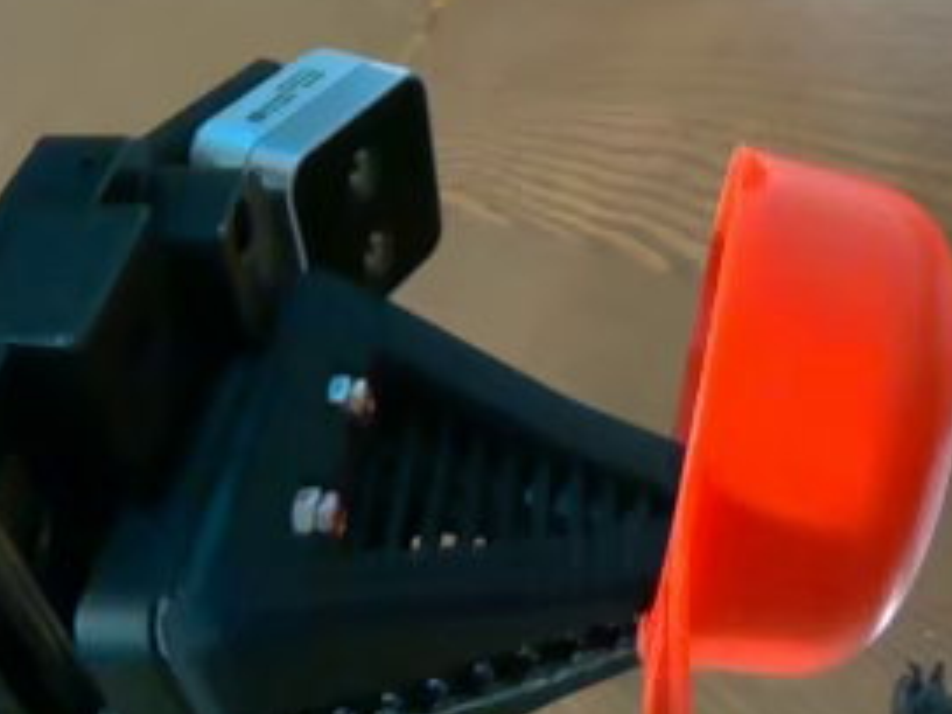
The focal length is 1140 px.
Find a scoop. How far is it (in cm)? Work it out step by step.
Position in the image: (831, 320)
Endpoints: (664, 585), (880, 628)
Size in the image = √((880 − 664)² + (628 − 585)²) = 220 px
True size ≈ 2.5 cm
Distance from the camera = focal length × true size / size in the image = 1140 × 2.5 / 220 = 13.0 cm
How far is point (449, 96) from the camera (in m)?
0.791
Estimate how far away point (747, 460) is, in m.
0.122
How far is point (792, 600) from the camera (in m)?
0.126
